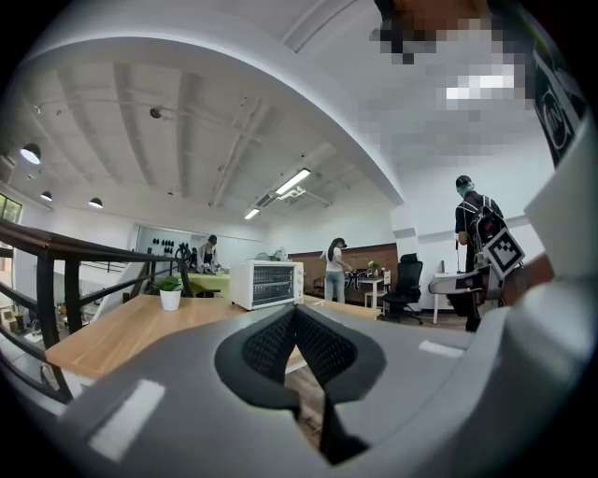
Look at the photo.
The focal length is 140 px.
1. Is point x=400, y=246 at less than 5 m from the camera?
yep
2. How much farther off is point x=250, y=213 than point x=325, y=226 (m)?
roughly 0.9 m
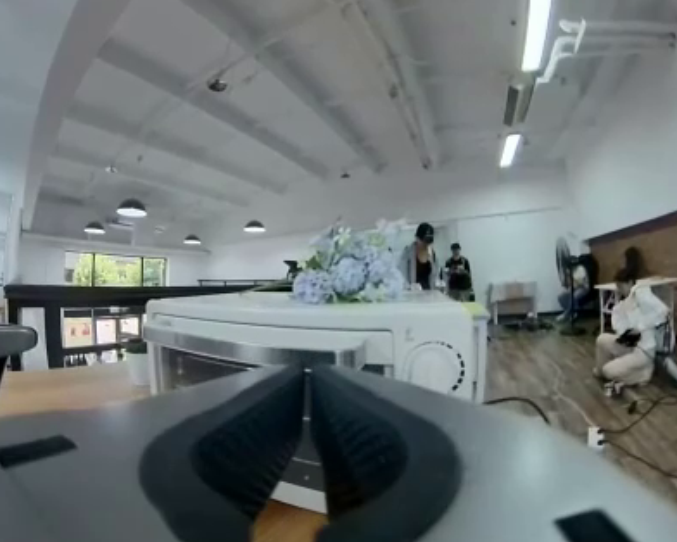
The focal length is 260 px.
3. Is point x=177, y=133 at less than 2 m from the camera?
nope
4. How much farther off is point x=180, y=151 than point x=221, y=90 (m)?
roughly 2.3 m
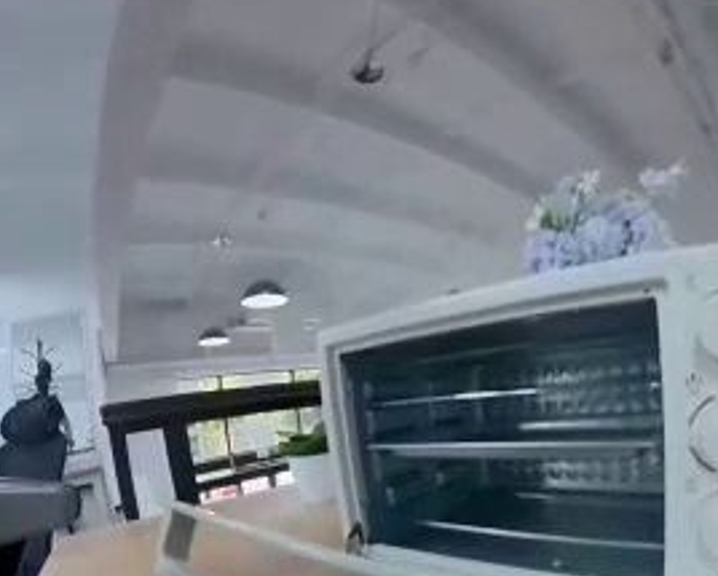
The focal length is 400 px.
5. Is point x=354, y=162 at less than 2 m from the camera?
nope
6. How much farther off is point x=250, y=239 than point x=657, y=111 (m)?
roughly 3.0 m
